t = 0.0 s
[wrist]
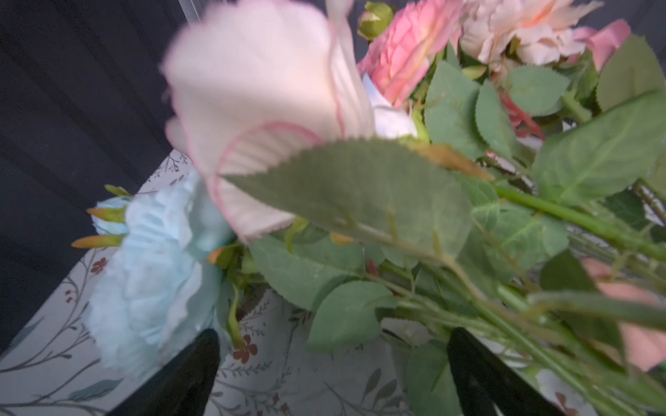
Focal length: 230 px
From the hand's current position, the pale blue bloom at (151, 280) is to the left.
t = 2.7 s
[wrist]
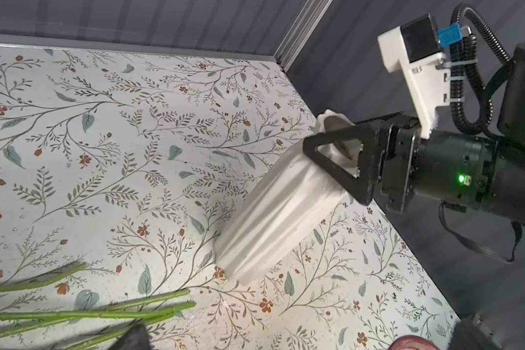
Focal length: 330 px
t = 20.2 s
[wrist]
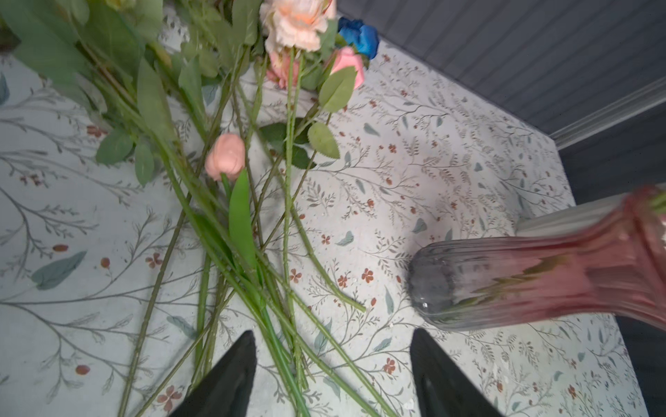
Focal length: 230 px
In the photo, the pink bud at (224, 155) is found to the left of the gripper.
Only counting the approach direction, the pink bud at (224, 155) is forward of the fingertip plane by 150 mm.
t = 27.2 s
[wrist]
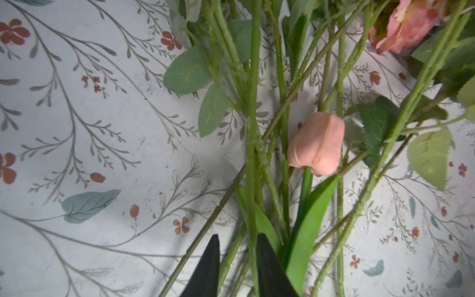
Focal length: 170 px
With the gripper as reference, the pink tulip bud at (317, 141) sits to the right.
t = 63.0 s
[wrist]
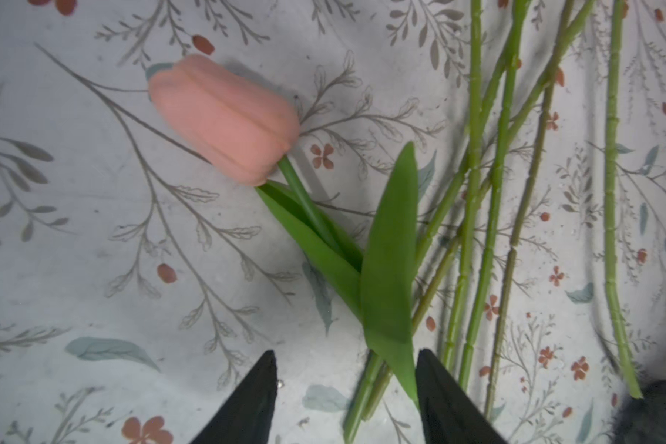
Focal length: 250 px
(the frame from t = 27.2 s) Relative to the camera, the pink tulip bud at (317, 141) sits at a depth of 104 mm.
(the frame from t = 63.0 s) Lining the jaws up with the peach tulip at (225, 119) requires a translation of 37 mm left and 80 mm up.
